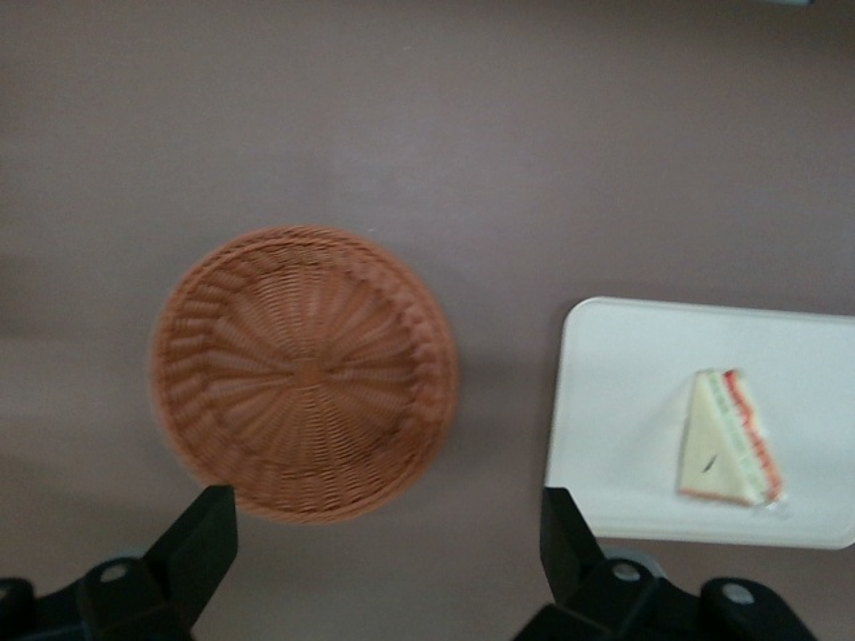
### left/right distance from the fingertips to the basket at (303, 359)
117 mm left

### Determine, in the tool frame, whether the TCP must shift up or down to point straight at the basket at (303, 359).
down

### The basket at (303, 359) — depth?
~534 mm

